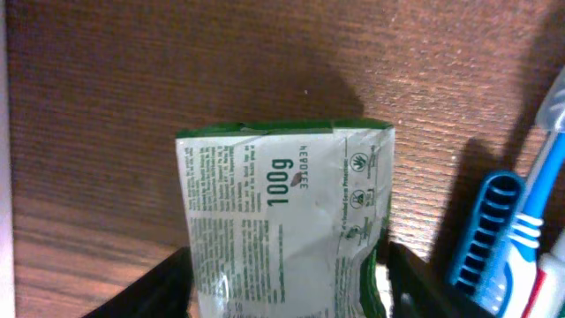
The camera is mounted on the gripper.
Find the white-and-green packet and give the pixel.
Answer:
[282, 203]
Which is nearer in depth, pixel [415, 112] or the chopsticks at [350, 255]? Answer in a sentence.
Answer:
I'd need a view that shows the chopsticks, and this one doesn't.
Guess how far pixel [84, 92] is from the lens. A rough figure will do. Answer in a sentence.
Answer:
Pixel [84, 92] is at a depth of 0.10 meters.
